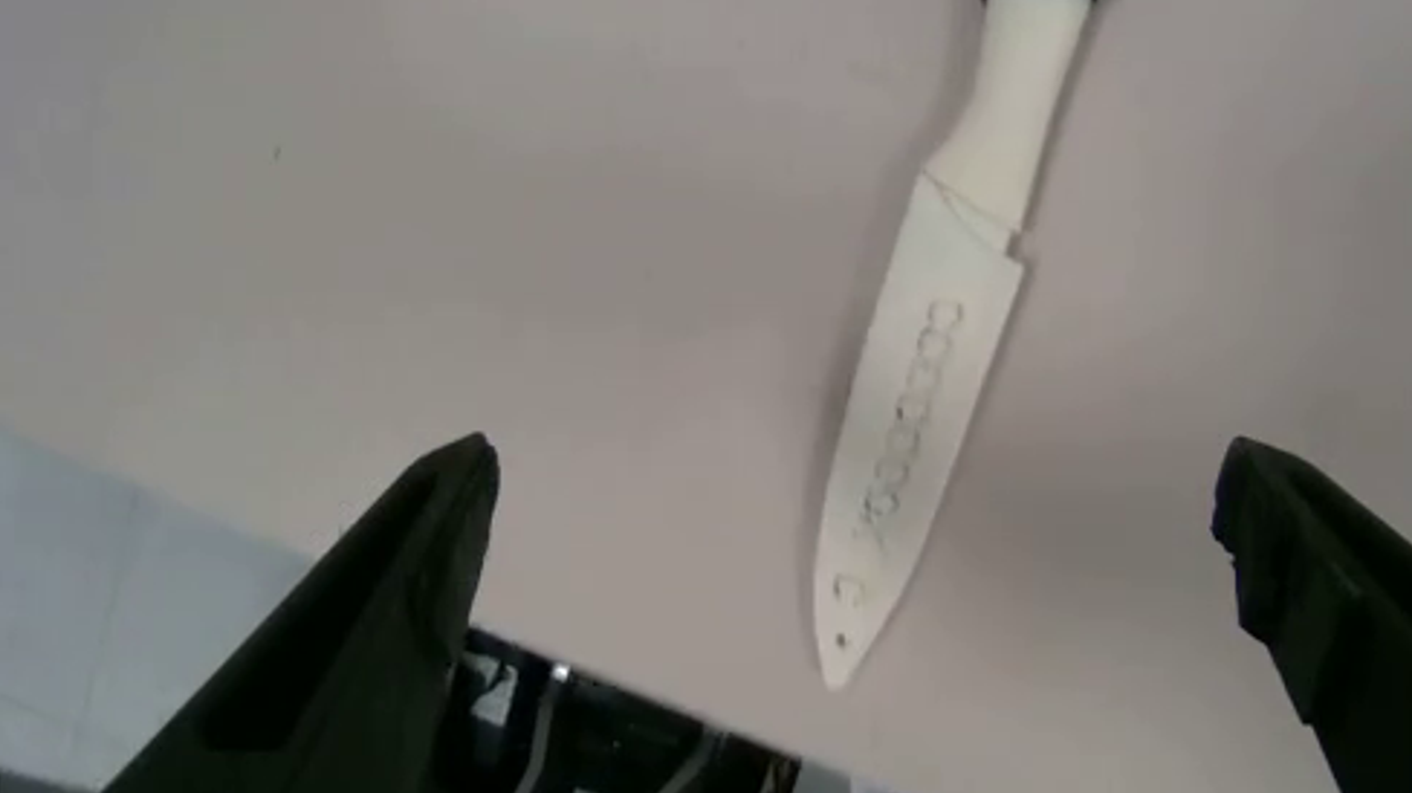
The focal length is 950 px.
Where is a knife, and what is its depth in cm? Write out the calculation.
Position in the image: (953, 282)
Edge pixels: (877, 300), (999, 338)
Size in pixels = √((999 - 877)² + (338 - 300)²) = 128 px
Actual size ≈ 2.5 cm
Distance from the camera = focal length × actual size / size in pixels = 950 × 2.5 / 128 = 18.6 cm
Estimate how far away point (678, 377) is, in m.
0.200
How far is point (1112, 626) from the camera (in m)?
0.197
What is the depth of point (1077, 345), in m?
0.187
